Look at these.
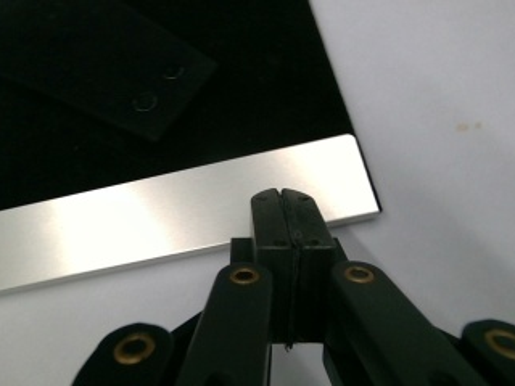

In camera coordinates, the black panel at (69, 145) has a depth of 13.5 cm.
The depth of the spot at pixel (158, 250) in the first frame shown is 11.8 cm.
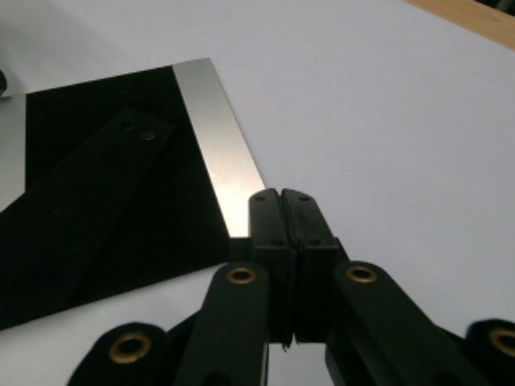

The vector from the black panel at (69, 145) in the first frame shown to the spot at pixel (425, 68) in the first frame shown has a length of 14.0 cm.
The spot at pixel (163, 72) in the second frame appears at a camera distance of 25.3 cm.
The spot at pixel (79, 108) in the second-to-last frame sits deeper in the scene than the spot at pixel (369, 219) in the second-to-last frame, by 2.2 cm.
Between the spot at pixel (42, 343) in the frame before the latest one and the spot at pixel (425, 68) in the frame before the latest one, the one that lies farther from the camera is the spot at pixel (425, 68) in the frame before the latest one.
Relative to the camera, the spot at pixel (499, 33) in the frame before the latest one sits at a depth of 13.5 cm.
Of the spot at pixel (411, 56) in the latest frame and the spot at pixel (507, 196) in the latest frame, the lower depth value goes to the spot at pixel (507, 196) in the latest frame.
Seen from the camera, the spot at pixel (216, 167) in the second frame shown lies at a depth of 21.0 cm.
